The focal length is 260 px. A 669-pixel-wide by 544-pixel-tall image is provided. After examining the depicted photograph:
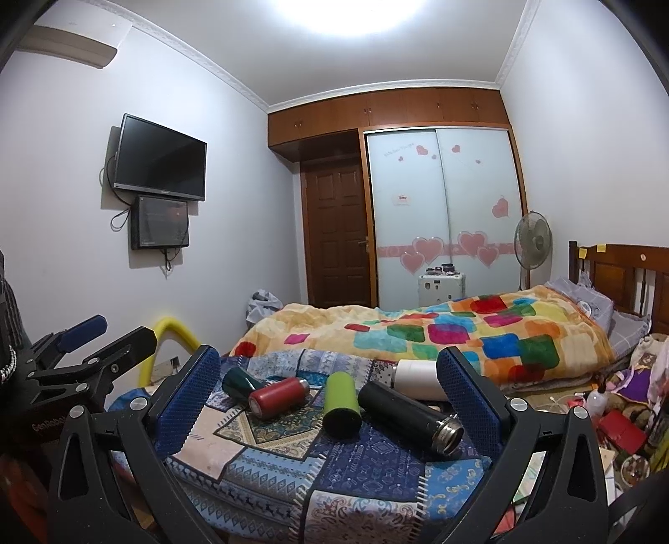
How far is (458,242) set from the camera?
2.099 metres

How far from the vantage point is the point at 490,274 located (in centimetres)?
201.4

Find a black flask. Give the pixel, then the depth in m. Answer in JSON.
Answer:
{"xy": [411, 419], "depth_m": 0.340}

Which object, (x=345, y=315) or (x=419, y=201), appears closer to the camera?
(x=345, y=315)

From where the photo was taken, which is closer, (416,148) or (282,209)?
(416,148)

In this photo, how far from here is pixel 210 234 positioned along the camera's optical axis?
5.716ft

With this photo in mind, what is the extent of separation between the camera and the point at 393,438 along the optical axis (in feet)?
1.193

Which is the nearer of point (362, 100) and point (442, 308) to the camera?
point (442, 308)

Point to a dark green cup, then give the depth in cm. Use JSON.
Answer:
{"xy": [241, 382], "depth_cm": 49.5}

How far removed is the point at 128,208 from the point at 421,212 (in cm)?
225.1

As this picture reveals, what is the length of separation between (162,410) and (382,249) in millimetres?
2372

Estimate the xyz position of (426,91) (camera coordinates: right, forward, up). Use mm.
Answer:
(991, 1952, 1853)

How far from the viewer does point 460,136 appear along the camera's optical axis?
1950mm

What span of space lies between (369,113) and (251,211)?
1514mm

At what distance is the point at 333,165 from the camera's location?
2.996 m

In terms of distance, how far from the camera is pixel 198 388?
0.293 feet

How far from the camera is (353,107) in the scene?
219.9 centimetres

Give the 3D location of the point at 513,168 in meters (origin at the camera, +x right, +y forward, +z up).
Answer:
(1.760, 1.813, 1.035)

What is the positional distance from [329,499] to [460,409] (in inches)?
11.11
